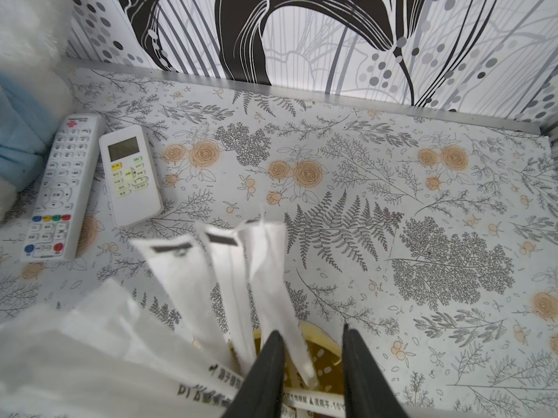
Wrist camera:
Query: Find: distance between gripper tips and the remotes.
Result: 12.4 in
